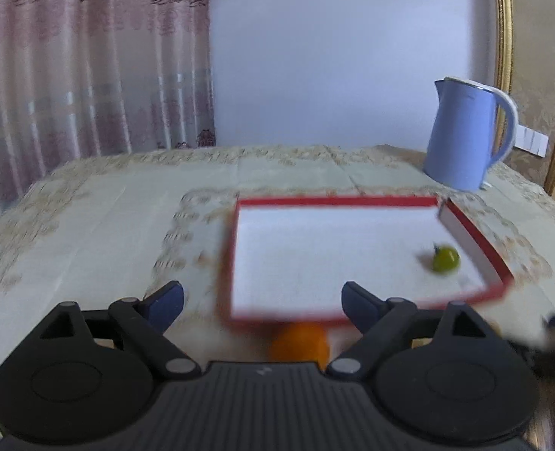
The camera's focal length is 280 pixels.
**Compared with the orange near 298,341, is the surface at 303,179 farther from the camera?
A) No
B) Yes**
B) Yes

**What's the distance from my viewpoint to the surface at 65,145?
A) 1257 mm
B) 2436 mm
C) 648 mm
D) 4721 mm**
C) 648 mm

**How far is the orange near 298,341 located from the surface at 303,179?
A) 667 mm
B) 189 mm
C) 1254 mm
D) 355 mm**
D) 355 mm

